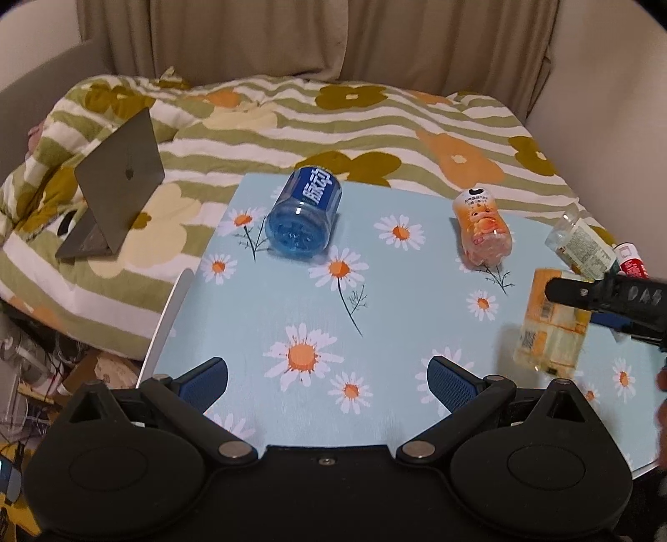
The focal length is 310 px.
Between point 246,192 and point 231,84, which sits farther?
point 231,84

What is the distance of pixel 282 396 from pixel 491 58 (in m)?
1.69

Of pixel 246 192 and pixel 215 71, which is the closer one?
pixel 246 192

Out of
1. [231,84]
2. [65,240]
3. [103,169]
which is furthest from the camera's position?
[231,84]

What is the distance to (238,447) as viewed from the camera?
6.1 centimetres

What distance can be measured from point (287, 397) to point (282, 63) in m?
1.38

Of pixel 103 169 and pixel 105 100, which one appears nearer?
pixel 103 169

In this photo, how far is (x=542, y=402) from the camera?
7.2cm

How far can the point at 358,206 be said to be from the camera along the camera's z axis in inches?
15.14

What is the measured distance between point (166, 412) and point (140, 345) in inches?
25.03

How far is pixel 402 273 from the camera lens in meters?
0.33

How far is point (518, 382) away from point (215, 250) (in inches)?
13.76

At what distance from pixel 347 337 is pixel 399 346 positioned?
5.0 centimetres

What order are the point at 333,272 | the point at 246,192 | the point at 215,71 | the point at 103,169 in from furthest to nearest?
the point at 215,71 → the point at 103,169 → the point at 246,192 → the point at 333,272

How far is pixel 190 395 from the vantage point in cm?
10.4

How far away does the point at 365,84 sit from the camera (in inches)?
42.03

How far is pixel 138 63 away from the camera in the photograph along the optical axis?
1.00m

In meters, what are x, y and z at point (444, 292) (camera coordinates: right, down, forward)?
(0.125, 0.003, 0.317)

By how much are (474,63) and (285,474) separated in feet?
5.61

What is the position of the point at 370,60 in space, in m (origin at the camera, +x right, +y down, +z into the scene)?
(0.196, -1.052, 1.133)

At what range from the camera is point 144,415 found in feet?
0.27

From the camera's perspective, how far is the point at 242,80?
105.4cm

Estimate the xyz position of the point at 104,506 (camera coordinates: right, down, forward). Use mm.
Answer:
(-41, 40, 35)
